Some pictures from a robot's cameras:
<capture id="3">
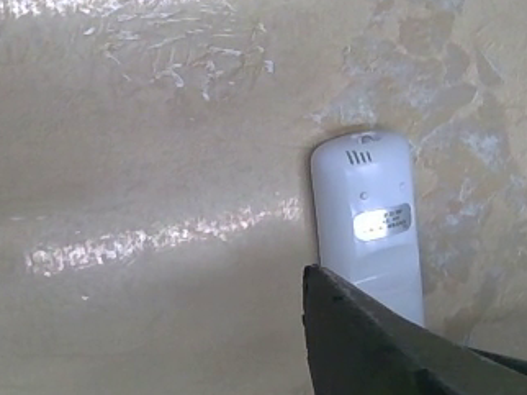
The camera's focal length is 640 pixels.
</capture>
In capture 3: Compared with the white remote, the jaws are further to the left in the image.
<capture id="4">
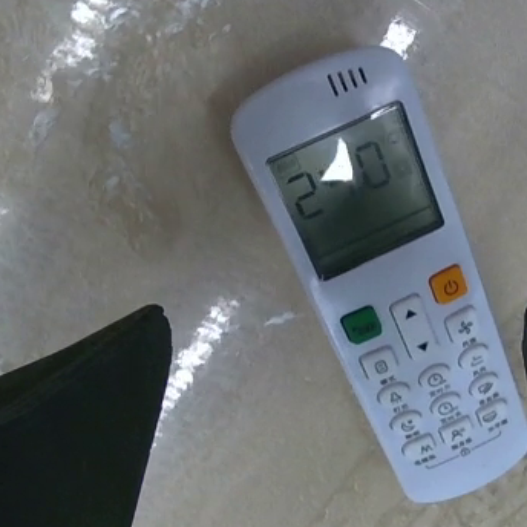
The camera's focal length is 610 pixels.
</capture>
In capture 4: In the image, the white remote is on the right.
